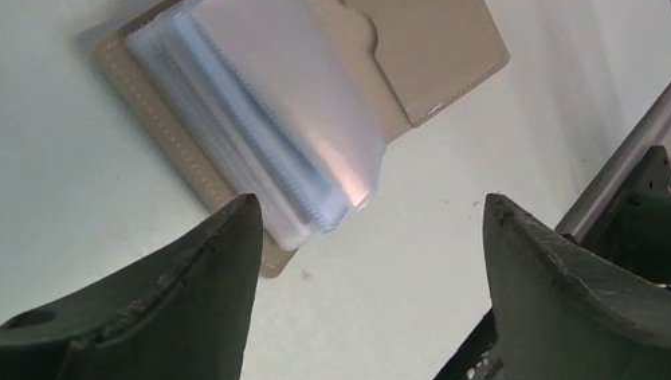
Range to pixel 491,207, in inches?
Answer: 5.4
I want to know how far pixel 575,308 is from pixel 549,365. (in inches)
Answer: 0.7
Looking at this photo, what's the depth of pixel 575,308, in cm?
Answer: 7.9
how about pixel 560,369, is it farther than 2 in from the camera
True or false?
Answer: True.
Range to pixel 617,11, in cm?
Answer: 44.9
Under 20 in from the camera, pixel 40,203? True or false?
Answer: True.
